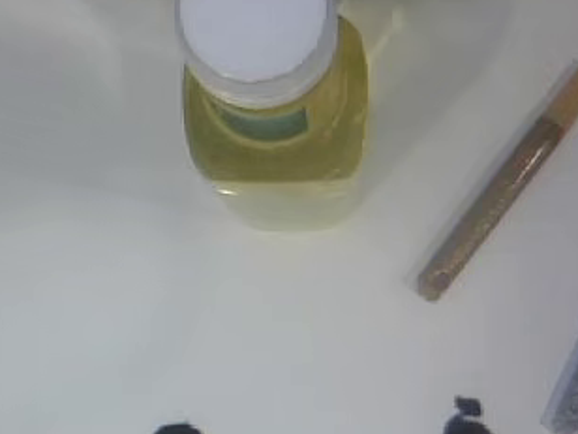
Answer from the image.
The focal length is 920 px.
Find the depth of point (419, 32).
roughly 43.4cm
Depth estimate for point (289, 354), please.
roughly 41.6cm
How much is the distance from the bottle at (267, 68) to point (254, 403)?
roughly 22.2cm
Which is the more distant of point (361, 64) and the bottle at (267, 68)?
point (361, 64)
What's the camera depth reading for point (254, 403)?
roughly 41.4cm
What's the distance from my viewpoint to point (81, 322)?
roughly 42.3cm
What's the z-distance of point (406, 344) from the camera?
roughly 41.3cm
